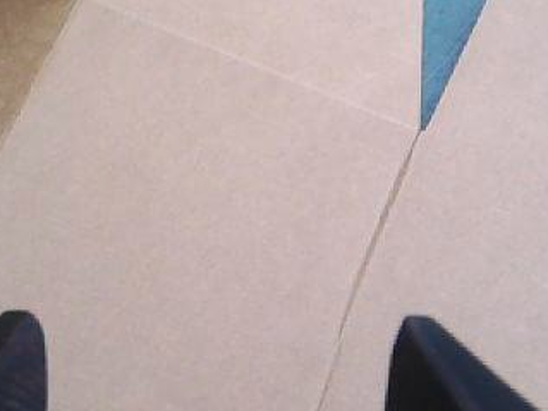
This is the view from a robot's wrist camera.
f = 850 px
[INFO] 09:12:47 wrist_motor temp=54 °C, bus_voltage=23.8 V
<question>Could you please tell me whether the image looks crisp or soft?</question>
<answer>Somewhat soft and grainy.</answer>
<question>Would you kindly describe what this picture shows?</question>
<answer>It shows pale, flat panel-like surfaces meeting along a seam, with a blue wedge at the top, a brownish area in the upper left corner and dark gripper fingers at the bottom edge.</answer>
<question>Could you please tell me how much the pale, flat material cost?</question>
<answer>I'm sorry, but the photo can't show what it cost.</answer>
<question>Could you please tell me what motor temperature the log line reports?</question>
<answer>54 °C</answer>
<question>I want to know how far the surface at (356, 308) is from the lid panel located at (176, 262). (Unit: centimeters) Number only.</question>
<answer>8.7</answer>
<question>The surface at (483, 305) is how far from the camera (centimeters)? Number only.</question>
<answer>39.3</answer>
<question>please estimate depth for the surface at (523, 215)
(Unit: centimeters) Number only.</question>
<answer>40.2</answer>
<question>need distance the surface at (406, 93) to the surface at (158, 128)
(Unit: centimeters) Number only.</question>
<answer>12.4</answer>
